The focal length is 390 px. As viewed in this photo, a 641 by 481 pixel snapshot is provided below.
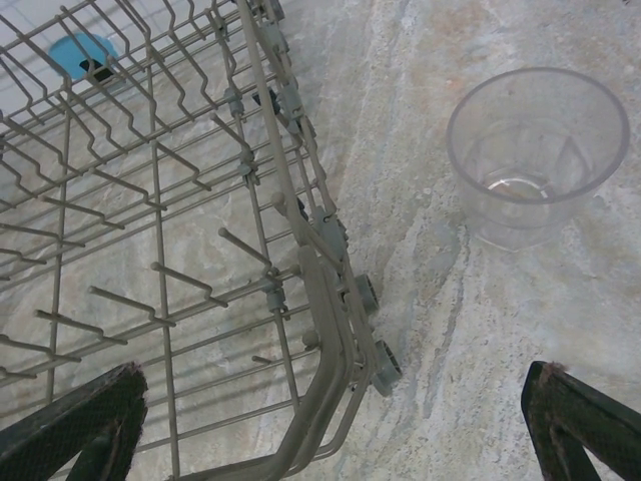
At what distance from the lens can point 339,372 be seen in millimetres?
120

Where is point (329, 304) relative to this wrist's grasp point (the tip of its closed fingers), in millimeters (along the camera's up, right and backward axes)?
(14, 0, -34)

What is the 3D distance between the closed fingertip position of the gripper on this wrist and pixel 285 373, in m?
0.196

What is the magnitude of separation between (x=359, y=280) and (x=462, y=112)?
0.120m

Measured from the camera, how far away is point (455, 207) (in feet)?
0.952

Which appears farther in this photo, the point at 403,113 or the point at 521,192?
the point at 403,113

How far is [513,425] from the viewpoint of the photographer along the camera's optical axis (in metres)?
0.226

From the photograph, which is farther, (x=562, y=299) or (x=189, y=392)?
(x=189, y=392)

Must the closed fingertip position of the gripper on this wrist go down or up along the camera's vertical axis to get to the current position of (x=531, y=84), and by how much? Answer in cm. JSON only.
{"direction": "up", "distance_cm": 12.2}

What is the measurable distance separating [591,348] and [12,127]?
60.2 cm

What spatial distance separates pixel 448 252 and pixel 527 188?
7.2cm

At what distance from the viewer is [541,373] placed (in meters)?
0.086

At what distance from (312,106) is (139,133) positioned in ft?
0.671

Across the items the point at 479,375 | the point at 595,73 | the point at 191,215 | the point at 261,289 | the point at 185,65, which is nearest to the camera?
the point at 479,375

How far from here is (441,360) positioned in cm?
25.2

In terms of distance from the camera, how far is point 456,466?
227 millimetres

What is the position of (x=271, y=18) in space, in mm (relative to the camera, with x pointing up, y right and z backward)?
(177, -42, -310)

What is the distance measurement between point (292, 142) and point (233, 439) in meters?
0.234

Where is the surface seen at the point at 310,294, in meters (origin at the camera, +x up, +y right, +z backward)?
(-0.017, -0.004, -0.129)

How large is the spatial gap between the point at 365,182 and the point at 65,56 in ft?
1.437

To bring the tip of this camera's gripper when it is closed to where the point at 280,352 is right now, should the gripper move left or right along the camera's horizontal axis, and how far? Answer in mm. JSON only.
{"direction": "left", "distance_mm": 34}

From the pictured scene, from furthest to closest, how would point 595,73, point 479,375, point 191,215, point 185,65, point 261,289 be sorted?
point 185,65, point 191,215, point 595,73, point 261,289, point 479,375

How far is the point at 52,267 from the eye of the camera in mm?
393

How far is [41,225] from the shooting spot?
432mm

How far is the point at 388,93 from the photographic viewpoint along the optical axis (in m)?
0.351

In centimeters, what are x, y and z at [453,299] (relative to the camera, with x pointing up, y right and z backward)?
(-3.9, 8.7, -26.5)

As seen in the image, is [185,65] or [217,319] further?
[185,65]
